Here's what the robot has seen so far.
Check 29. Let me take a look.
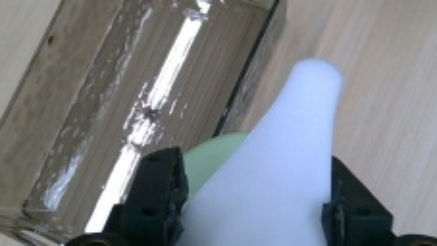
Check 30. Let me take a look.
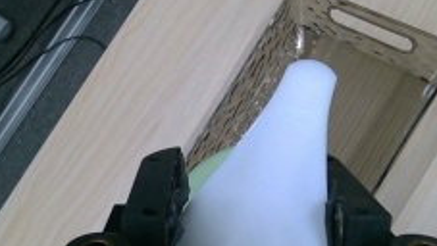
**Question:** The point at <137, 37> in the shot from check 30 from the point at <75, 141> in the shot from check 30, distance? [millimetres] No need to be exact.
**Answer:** 148 millimeters

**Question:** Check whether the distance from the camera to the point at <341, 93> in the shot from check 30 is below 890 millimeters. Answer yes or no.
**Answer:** yes

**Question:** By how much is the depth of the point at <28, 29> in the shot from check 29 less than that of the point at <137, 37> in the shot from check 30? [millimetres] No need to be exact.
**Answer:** 109 millimeters

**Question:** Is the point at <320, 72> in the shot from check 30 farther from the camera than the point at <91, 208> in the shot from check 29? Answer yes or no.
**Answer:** no

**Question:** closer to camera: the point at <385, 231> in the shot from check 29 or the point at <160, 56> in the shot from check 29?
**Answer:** the point at <385, 231> in the shot from check 29

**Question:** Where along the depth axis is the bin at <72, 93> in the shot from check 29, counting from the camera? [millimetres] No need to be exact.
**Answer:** 378 millimeters

